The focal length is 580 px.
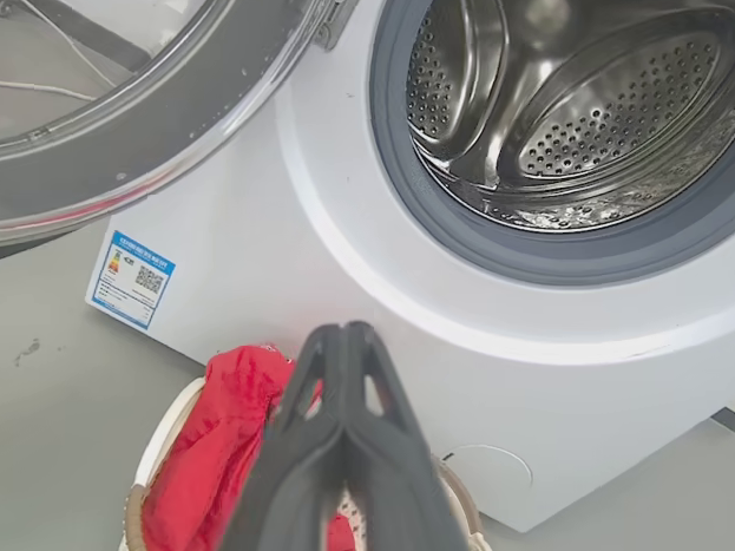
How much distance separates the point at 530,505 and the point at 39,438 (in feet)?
1.811

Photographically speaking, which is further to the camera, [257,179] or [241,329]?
[241,329]

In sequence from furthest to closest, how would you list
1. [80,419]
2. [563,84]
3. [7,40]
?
[7,40] > [563,84] > [80,419]

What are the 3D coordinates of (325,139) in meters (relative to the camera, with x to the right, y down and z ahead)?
(-0.037, -0.118, 0.510)

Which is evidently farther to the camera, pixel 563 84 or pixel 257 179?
pixel 563 84

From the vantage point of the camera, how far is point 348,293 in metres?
0.569

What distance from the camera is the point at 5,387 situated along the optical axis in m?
0.566

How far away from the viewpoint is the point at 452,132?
856mm

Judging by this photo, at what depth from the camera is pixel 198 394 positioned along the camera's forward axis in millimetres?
477

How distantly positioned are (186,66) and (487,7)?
1.815 feet

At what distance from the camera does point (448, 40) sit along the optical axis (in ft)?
2.580

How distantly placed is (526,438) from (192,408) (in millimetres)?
364

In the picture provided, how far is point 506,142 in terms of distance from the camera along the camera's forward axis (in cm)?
84.7

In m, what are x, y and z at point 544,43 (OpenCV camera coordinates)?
(0.236, -0.311, 0.781)

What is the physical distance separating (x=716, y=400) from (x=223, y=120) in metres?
0.527

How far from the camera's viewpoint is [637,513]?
3.014ft

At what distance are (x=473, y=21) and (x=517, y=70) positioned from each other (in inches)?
3.50

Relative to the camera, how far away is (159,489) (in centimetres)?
44.0

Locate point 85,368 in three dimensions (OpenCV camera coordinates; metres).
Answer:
(-0.307, 0.101, 0.623)

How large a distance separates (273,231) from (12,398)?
309mm

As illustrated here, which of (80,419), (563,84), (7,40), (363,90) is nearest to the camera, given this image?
(363,90)

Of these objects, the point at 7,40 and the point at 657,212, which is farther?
the point at 7,40

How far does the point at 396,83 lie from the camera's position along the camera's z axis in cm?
47.3
